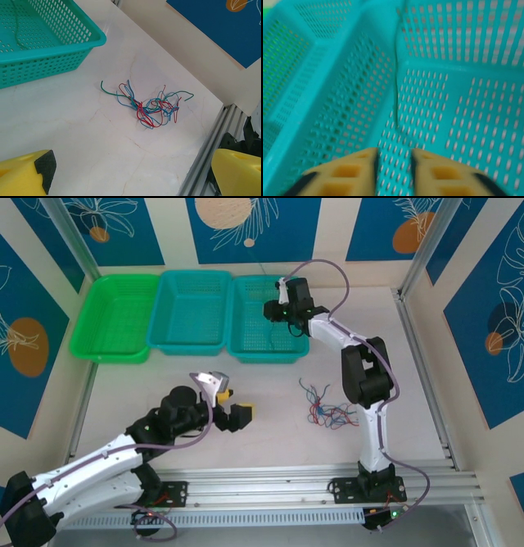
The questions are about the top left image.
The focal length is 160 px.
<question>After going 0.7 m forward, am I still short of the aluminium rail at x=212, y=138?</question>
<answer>no</answer>
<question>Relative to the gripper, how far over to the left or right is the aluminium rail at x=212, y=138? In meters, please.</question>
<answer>Measured left/right from the fingertips, the aluminium rail at x=212, y=138 sits 0.229 m to the right.</answer>
